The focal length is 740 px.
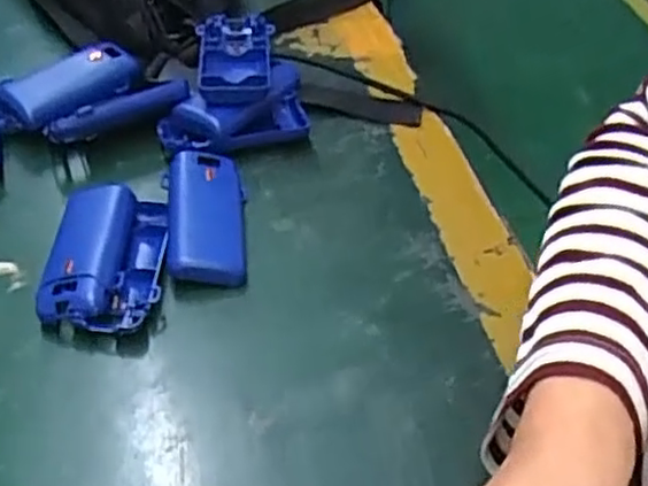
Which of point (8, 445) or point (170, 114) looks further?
point (170, 114)

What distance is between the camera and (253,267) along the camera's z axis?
42.2 centimetres

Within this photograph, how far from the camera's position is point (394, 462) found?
34.8 centimetres

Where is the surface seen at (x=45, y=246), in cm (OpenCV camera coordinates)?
(-16.7, 0.2, 43.0)

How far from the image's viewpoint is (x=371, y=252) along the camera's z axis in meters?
0.438

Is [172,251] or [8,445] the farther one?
[172,251]

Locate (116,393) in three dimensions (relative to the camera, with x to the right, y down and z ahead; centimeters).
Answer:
(-10.5, 7.6, 36.1)

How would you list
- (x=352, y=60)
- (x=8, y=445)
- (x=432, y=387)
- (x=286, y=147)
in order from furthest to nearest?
(x=352, y=60)
(x=286, y=147)
(x=432, y=387)
(x=8, y=445)

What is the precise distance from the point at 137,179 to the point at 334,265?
0.480ft

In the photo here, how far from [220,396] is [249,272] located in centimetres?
8.1

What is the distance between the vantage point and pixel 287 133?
0.482 m

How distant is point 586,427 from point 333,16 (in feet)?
1.405

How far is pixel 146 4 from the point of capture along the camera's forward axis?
0.514 metres

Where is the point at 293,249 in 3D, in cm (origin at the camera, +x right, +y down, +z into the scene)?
(-1.9, 0.4, 43.5)

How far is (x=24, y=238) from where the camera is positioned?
427 millimetres

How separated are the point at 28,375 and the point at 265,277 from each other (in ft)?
0.458

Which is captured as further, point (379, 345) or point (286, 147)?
point (286, 147)

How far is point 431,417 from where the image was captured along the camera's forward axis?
0.367 metres

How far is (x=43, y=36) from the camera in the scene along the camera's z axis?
0.580m

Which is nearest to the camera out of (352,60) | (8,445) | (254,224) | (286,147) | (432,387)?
(8,445)

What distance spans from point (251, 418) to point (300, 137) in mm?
201

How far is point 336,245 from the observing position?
1.442ft

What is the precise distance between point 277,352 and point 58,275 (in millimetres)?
123
